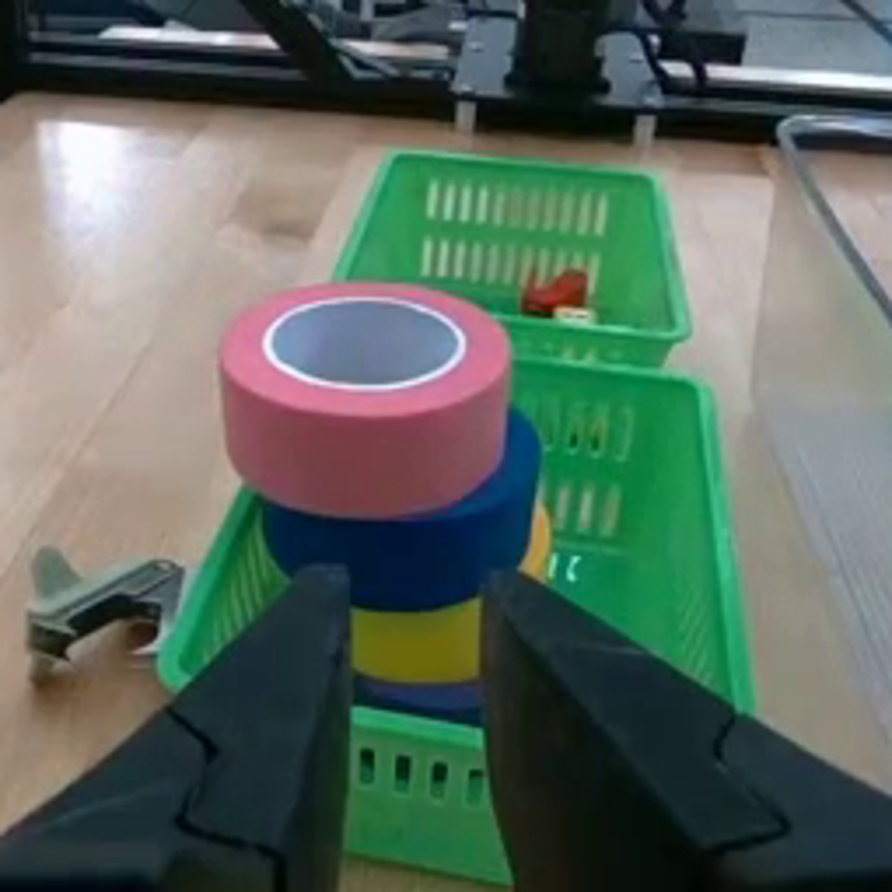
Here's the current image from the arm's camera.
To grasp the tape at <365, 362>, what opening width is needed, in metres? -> ~0.056 metres
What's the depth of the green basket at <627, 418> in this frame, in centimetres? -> ~32.6 centimetres
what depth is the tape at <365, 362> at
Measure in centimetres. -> ~24.2 centimetres
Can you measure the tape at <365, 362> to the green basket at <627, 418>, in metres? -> ~0.116 metres
